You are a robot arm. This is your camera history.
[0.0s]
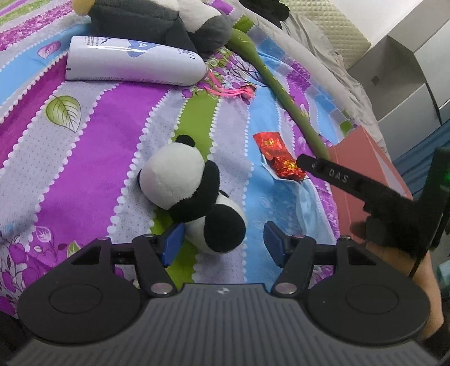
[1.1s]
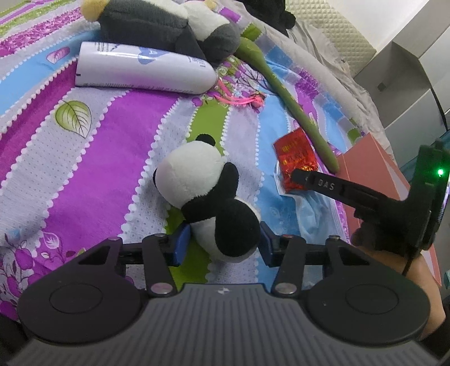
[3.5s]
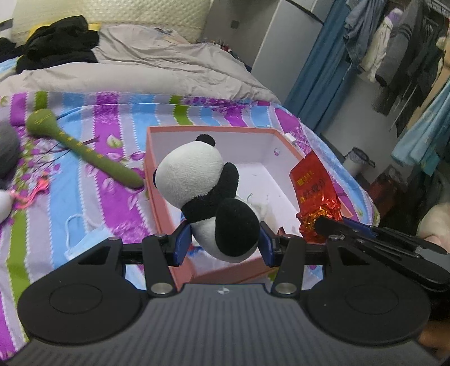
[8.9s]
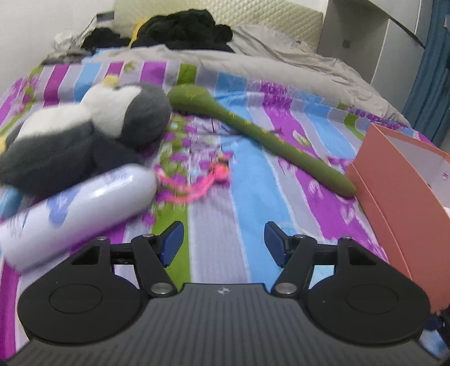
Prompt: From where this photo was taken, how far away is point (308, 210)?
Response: 28.1 cm

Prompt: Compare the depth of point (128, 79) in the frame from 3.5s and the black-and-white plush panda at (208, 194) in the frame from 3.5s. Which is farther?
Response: Point (128, 79) in the frame from 3.5s

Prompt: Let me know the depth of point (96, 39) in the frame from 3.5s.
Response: 73.6 cm

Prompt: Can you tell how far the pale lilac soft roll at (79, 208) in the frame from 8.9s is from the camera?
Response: 18.1 cm

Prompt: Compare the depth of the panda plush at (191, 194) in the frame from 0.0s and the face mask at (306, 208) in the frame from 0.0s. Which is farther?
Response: The face mask

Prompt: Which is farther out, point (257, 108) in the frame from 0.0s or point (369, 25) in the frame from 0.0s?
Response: Point (369, 25) in the frame from 0.0s

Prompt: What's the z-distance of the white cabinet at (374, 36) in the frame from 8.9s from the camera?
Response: 122.6 cm

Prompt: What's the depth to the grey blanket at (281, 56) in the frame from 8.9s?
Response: 81.0 cm

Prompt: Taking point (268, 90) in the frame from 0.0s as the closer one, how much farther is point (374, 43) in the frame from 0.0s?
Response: 90.4 cm

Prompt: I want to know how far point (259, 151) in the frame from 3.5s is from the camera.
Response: 57.7 cm

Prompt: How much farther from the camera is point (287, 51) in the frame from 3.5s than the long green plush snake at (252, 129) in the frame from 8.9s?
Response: 144.7 cm

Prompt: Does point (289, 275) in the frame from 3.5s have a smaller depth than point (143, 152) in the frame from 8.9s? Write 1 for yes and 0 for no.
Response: 1

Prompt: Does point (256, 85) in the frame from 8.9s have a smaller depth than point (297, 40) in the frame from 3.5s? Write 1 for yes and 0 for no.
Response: 1

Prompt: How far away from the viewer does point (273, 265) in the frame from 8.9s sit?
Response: 21.1 cm

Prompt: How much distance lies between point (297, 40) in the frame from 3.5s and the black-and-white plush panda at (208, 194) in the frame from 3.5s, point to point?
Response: 230.0 cm

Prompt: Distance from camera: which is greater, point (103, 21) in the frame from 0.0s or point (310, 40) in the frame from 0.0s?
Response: Point (310, 40) in the frame from 0.0s

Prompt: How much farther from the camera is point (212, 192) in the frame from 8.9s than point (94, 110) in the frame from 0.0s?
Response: 9.3 cm

